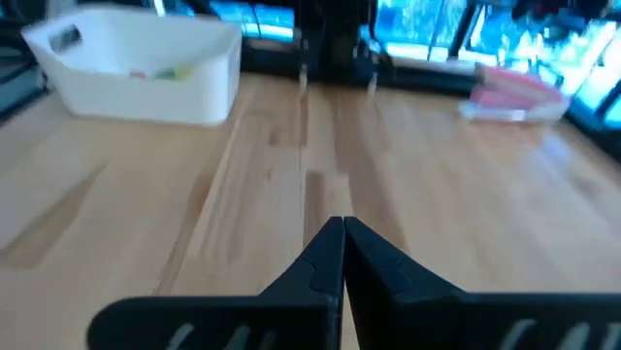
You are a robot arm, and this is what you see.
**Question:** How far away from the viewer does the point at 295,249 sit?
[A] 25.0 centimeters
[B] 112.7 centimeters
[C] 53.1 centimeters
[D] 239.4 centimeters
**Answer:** [A] 25.0 centimeters

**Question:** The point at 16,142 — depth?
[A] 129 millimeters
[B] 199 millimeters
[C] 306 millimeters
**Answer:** [C] 306 millimeters

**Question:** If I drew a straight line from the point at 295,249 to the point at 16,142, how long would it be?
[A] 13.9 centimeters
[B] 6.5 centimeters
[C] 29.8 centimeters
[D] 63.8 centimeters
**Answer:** [C] 29.8 centimeters

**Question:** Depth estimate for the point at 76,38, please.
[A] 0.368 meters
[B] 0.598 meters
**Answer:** [A] 0.368 meters

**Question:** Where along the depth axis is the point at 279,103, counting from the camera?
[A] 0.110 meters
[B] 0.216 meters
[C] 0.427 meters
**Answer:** [C] 0.427 meters

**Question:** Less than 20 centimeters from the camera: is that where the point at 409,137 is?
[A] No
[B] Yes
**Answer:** [A] No

